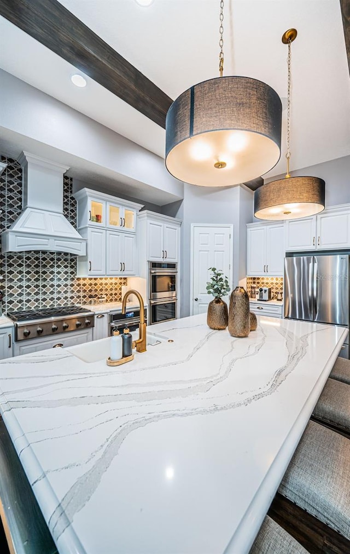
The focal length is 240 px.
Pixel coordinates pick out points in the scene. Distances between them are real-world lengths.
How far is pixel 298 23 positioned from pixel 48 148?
8.03ft

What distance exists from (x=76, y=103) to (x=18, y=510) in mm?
3183

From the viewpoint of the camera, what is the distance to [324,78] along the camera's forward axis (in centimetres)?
223

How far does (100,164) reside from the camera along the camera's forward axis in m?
2.88

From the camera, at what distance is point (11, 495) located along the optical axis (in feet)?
2.35

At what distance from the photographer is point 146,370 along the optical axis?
3.79 feet

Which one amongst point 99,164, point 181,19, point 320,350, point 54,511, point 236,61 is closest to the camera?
point 54,511

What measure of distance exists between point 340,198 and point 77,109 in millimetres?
3906

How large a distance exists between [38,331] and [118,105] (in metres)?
2.52

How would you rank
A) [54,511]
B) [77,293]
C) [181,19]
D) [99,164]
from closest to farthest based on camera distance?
1. [54,511]
2. [181,19]
3. [99,164]
4. [77,293]

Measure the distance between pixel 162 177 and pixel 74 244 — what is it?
177cm

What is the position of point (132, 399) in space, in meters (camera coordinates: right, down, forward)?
(-0.16, 0.46, 0.89)

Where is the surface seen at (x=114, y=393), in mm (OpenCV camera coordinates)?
(-239, 459, 931)

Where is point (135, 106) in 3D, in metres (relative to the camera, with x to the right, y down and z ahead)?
(-0.41, -1.77, 2.44)

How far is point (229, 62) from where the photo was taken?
2.12 meters

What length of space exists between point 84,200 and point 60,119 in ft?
3.12

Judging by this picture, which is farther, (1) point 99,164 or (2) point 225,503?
(1) point 99,164

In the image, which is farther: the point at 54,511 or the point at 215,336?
the point at 215,336

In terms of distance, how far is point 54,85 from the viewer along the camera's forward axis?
2283 millimetres

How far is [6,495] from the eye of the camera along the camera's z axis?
2.34 ft

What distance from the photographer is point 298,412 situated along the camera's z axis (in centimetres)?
82

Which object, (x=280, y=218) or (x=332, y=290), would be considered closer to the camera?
(x=280, y=218)

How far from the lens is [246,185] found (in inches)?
170
